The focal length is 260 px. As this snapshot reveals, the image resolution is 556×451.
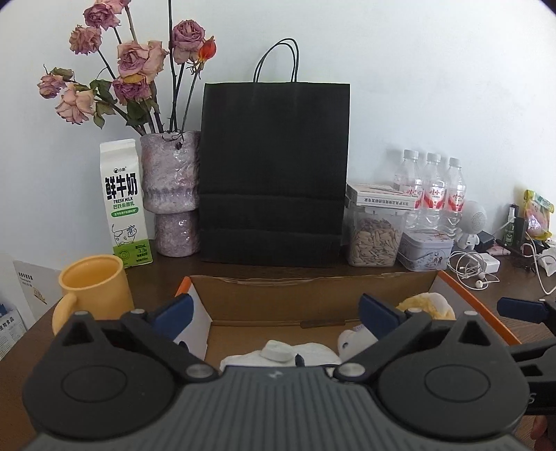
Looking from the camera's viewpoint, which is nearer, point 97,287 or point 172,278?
point 97,287

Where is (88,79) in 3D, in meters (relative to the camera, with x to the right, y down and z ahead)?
(-0.489, -0.397, 0.453)

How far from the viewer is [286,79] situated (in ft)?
1.514

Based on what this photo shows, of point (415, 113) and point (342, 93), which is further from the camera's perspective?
point (415, 113)

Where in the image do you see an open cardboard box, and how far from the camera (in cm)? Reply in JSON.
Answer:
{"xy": [313, 302], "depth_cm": 30.3}

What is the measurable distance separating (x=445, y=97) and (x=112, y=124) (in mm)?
798

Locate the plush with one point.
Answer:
(427, 305)

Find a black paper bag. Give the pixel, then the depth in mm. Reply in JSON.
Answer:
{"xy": [275, 173], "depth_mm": 430}

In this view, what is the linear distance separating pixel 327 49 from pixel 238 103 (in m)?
0.242

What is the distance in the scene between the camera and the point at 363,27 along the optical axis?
16.32 inches

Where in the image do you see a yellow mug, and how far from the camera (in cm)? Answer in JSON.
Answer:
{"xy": [94, 288], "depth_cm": 23.4}

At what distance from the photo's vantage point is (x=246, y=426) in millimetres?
41

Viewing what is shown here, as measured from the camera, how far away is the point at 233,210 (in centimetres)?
45.2

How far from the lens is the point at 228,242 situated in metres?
0.469

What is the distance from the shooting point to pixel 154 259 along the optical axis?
47.2cm

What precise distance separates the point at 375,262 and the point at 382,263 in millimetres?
16

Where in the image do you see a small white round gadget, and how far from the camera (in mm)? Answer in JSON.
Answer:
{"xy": [473, 217], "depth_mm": 481}

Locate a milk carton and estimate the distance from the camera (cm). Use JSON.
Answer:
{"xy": [123, 205], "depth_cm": 39.7}

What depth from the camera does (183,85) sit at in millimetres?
460

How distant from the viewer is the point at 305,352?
0.208 metres

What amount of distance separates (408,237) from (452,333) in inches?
17.20

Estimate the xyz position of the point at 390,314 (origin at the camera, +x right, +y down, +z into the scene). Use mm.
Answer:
(50, 36, 102)

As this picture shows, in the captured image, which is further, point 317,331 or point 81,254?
point 81,254
